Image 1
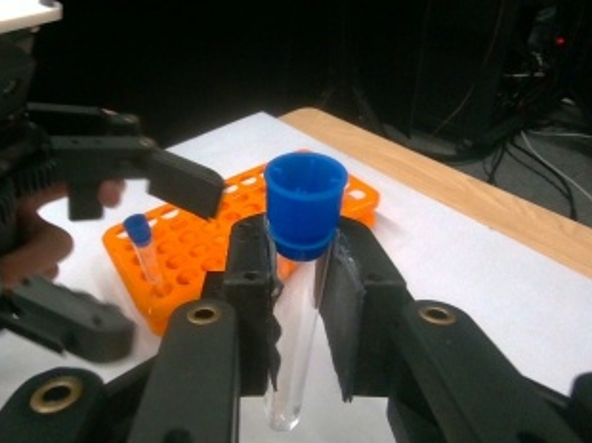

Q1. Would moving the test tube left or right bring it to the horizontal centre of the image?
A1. Right.

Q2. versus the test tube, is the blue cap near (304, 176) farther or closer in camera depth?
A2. Closer.

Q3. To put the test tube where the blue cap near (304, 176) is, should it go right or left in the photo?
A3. Right.

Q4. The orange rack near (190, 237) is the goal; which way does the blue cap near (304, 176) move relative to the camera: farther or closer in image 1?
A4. Farther.

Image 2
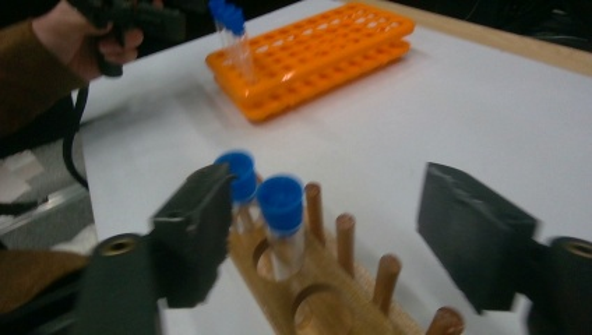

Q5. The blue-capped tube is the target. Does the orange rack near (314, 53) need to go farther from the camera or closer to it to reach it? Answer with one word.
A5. Closer.

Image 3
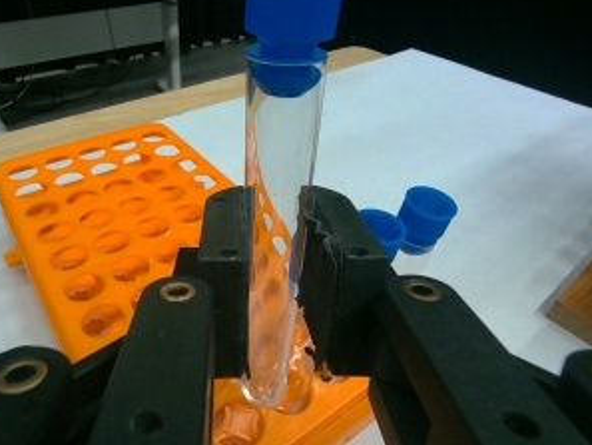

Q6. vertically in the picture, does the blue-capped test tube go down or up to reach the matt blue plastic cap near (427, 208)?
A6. Down.

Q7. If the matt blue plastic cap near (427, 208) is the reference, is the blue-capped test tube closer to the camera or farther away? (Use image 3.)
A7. Closer.

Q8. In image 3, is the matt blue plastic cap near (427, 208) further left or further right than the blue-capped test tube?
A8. Right.

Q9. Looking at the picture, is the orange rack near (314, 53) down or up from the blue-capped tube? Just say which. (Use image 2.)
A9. Up.

